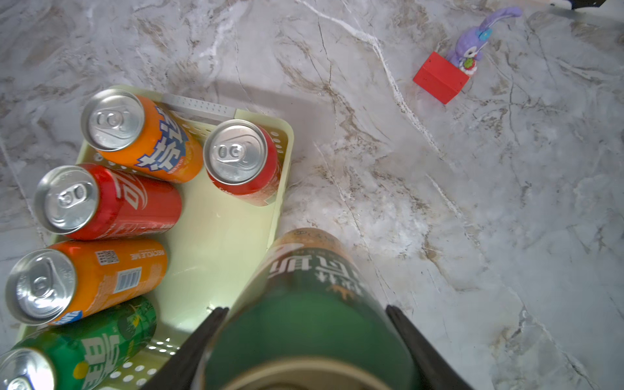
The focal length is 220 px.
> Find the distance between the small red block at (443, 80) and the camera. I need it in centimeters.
28.7
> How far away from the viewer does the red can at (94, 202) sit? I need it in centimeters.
18.0
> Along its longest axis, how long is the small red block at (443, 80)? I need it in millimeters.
57
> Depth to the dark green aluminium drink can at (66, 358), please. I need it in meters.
0.175
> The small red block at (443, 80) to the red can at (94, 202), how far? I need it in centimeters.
39.7
